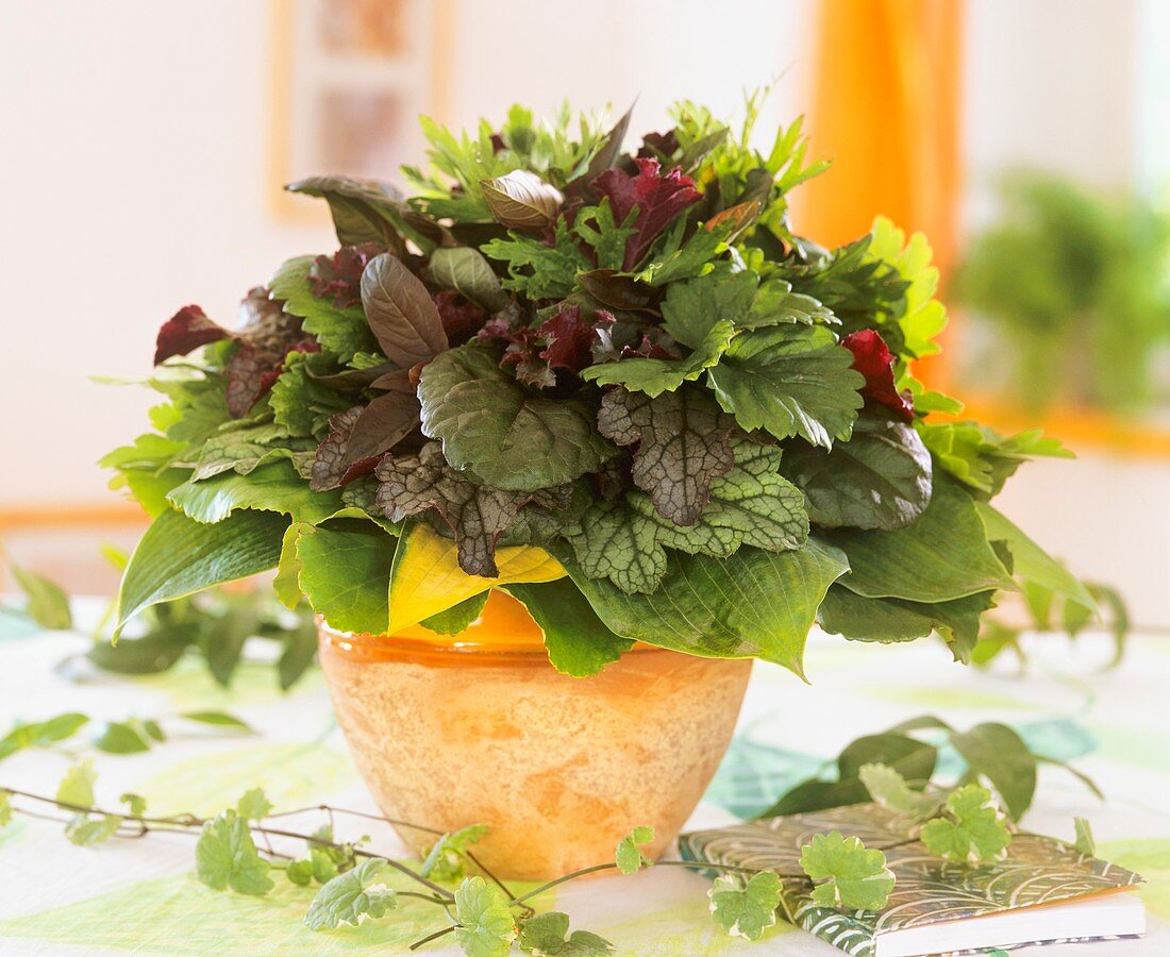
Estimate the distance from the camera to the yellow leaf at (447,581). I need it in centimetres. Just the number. 76.3
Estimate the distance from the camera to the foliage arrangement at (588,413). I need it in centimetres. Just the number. 79.0
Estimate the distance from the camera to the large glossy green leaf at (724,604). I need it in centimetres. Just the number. 77.2
